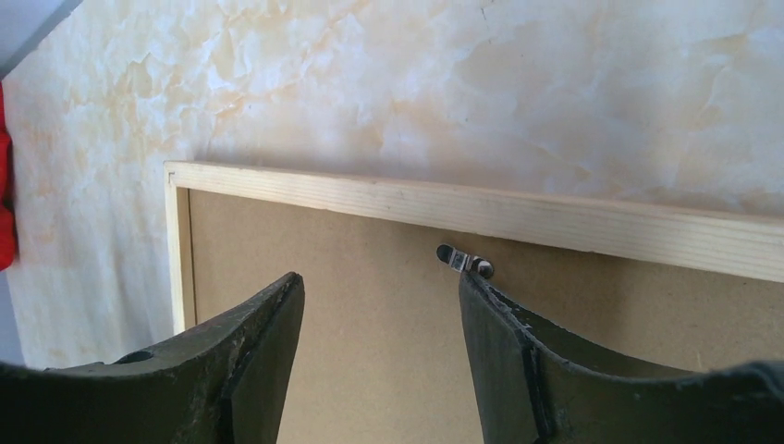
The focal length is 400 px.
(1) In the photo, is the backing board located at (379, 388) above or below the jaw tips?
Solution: below
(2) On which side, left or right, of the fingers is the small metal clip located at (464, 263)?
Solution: right
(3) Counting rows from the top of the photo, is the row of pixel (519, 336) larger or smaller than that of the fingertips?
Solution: larger
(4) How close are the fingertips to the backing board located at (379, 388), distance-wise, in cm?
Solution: approximately 8 centimetres
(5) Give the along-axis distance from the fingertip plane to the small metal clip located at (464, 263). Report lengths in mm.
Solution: approximately 7 millimetres
